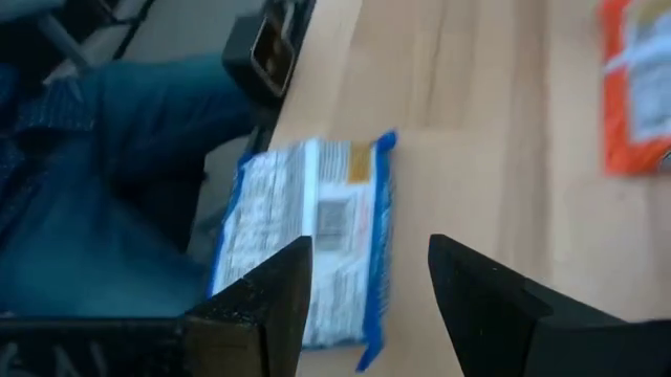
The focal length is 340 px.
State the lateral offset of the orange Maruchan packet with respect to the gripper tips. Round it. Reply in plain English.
7 inches to the right, more or less.
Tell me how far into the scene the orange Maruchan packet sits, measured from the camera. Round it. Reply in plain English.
Estimated at 8 inches.
